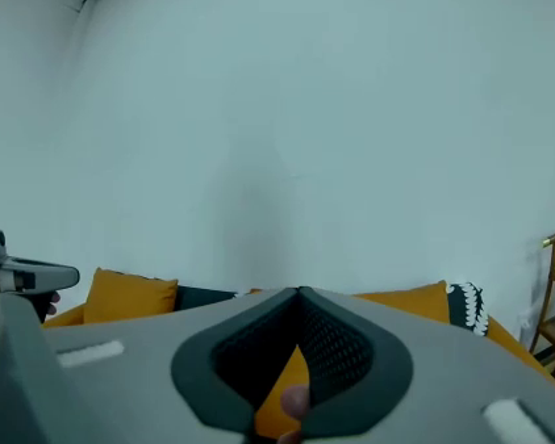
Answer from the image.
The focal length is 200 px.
Question: Judge whether the surface at <420, 145> lies more than 37 inches away from the camera. Return a boolean.
Answer: False

Question: How far away from the viewer does the surface at <346, 156> sit? (Unit: inches)
Answer: 19.7

Question: distance camera the surface at <190, 241>
(Unit: inches)
Answer: 28.2

Question: So how far away from us is the surface at <392, 195> in this picture? (Unit: inches)
Answer: 19.0

Question: From where the camera stands, is the surface at <272, 28> or the surface at <425, 67> closer?
Answer: surface at <425, 67>

